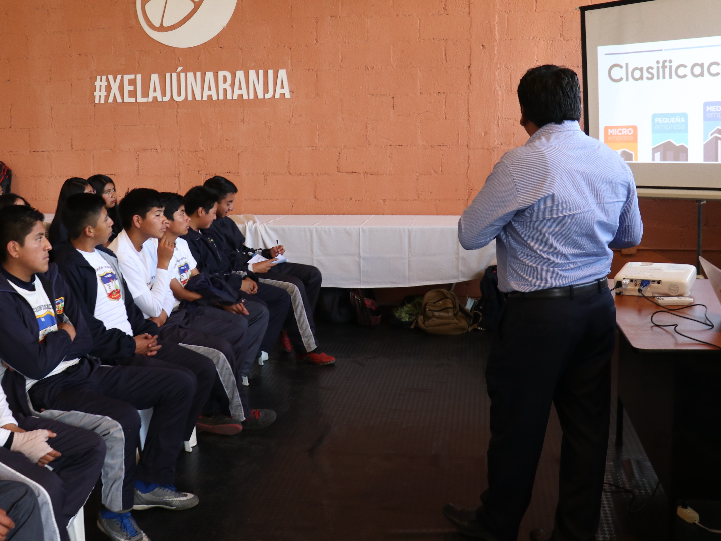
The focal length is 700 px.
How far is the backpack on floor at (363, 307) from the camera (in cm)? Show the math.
Endpoints: (359, 288), (372, 325)
True span ≈ 26.4 cm
Span in the image = sqrt((372 - 359)^2 + (325 - 288)^2) = 39 px
Distance = focal length * true span / span in the image = 700 * 26.4 / 39 = 473.8 cm
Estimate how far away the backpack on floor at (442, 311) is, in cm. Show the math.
Endpoints: (413, 322), (470, 322)
True span ≈ 36.5 cm
Span in the image = 470 - 413 = 57 px
Distance = focal length * true span / span in the image = 700 * 36.5 / 57 = 448.2 cm
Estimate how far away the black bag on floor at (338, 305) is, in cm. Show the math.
Endpoints: (317, 310), (354, 310)
True span ≈ 25.1 cm
Span in the image = 354 - 317 = 37 px
Distance = focal length * true span / span in the image = 700 * 25.1 / 37 = 474.9 cm
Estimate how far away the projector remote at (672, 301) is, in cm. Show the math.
Endpoints: (650, 299), (693, 299)
True span ≈ 14.9 cm
Span in the image = 693 - 650 = 43 px
Distance = focal length * true span / span in the image = 700 * 14.9 / 43 = 242.6 cm
